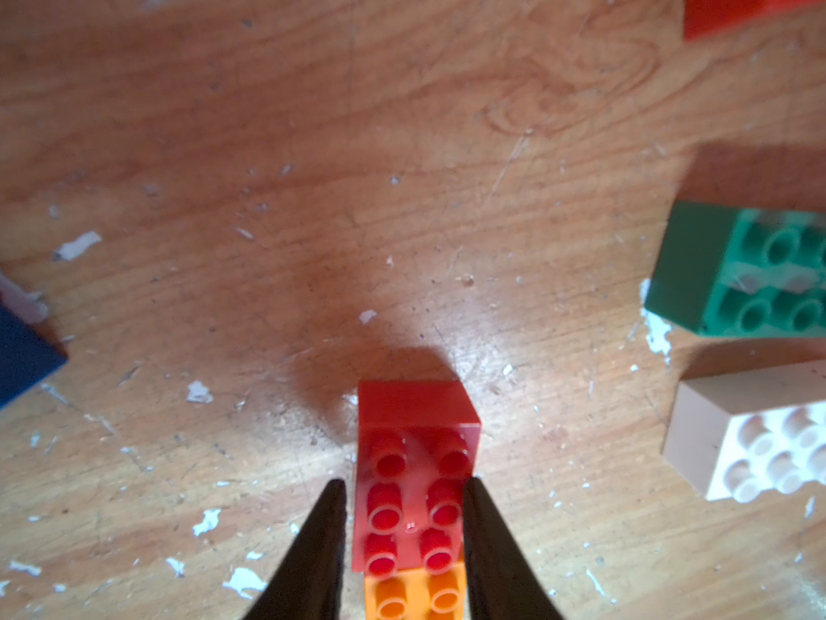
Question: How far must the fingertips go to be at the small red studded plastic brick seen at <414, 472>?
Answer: 0.011 m

